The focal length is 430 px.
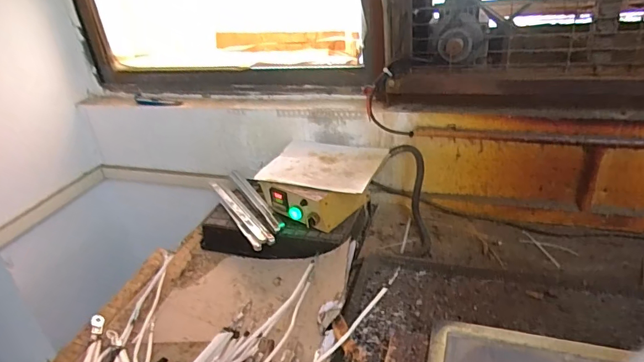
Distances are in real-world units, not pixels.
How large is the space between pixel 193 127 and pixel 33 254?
0.587 meters

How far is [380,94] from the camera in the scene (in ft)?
3.358

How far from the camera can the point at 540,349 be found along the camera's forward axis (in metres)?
0.577

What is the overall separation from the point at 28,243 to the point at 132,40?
2.124 ft

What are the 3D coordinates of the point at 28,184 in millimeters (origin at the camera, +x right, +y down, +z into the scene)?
(-817, 10, 1205)

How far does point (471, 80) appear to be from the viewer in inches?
34.26

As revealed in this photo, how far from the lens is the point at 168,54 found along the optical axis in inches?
50.28

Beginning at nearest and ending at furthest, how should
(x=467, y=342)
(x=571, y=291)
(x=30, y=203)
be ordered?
(x=467, y=342) → (x=571, y=291) → (x=30, y=203)

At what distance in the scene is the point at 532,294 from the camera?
756mm

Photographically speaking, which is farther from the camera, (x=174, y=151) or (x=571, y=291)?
(x=174, y=151)

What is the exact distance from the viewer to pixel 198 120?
1.230 m

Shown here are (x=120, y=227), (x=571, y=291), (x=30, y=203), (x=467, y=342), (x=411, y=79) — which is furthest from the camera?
(x=120, y=227)

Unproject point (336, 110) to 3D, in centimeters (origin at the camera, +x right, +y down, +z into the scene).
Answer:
(3.4, -17.2, 104.9)

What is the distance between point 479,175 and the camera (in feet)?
3.258

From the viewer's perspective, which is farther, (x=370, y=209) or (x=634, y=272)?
(x=370, y=209)

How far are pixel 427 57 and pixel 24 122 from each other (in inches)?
42.00

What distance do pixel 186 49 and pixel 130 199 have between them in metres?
0.548

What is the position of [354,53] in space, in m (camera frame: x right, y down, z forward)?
(0.078, -0.307, 1.044)

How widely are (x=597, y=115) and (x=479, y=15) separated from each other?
0.323 m

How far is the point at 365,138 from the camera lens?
3.422 ft

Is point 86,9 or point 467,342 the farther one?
point 86,9

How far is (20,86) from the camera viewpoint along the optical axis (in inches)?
45.66

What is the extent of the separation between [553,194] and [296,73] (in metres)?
0.671
